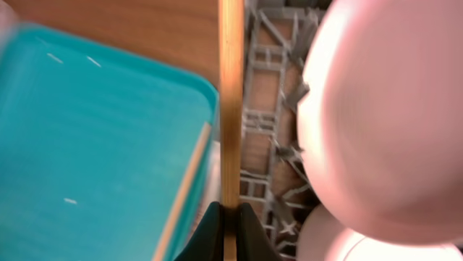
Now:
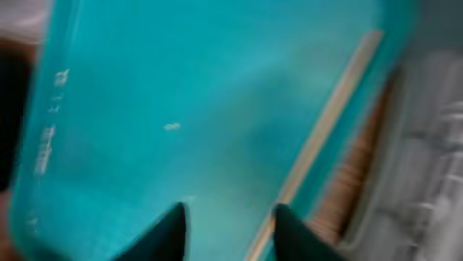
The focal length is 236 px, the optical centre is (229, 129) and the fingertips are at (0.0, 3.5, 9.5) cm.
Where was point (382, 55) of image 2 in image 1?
[211, 141]
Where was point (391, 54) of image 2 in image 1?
[215, 138]
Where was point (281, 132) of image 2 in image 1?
[155, 200]
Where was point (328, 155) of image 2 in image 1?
[189, 206]
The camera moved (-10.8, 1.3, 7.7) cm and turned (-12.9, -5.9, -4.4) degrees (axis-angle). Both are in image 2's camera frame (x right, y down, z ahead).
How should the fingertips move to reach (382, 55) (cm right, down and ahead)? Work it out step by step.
In image 1: (211, 141)
Lens distortion: small
With the camera's turn undone = (211, 141) rotated by (12.9, 5.9, 4.4) degrees = (237, 87)
Shift in x = 237 - 382 = -145 px
Pixels from centre = 237 - 229 = 8 px
Depth = (focal length · move right - pixels from centre · move ahead) / shift = (236 · (-10.8) - 8 · 7.7) / (-145) = (-2548.8 - 61.6) / (-145) = -2610.4 / (-145) = 18.0 cm
Right of the camera = (x - centre x) · depth / focal length = (382 - 229) · 18.0 / 236 = 11.7 cm
Down from the camera = (y - centre y) · depth / focal length = (55 - 129) · 18.0 / 236 = -5.6 cm
Offset = (right, down, depth) - fingertips = (11.7, -5.6, 18.0) - (0.0, 3.5, 9.5) = (11.7, -9.1, 8.5) cm
Would closing now pinch that exact spot? no
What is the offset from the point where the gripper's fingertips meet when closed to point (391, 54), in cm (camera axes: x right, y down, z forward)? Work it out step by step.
In image 1: (215, 138)
Lens distortion: small
With the camera's turn undone = (215, 138) rotated by (12.9, 5.9, 4.4) degrees = (241, 84)
Shift in x = 241 - 391 = -150 px
Pixels from centre = 241 - 229 = 12 px
Depth = (focal length · move right - pixels from centre · move ahead) / shift = (236 · (-10.8) - 12 · 7.7) / (-150) = (-2548.8 - 92.4) / (-150) = -2641.2 / (-150) = 17.6 cm
Right of the camera ≈ 12.2 cm
Down from the camera ≈ -5.7 cm
Offset = (right, down, depth) - fingertips = (12.2, -5.7, 17.6) - (0.0, 3.5, 9.5) = (12.2, -9.2, 8.1) cm
Would closing now pinch that exact spot? no
